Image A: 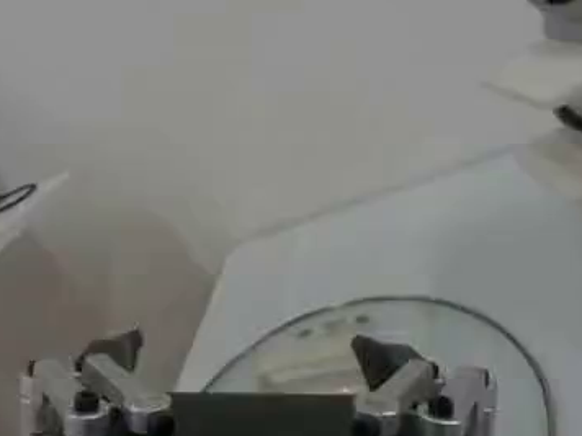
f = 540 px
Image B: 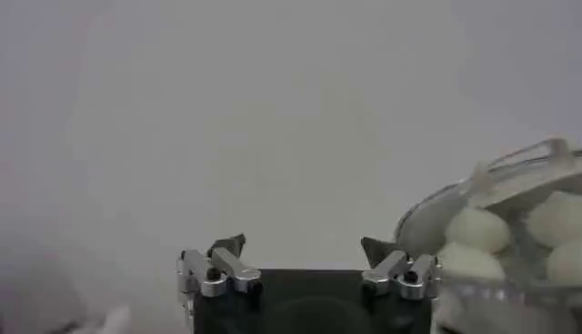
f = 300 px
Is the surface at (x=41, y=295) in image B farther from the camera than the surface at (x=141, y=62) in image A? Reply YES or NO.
NO
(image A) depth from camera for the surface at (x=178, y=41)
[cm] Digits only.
68.5
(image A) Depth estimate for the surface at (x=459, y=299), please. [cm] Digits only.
48.9
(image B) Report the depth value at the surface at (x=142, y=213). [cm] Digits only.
54.5
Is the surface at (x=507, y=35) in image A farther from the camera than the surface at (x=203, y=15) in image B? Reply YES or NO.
YES
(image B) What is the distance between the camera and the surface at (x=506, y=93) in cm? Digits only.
54.9
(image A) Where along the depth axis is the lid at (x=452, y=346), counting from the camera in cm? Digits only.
43.6
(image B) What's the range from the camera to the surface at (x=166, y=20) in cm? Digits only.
51.7
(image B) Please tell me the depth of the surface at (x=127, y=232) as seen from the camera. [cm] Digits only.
54.7
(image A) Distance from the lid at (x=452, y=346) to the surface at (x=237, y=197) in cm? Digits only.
41.1
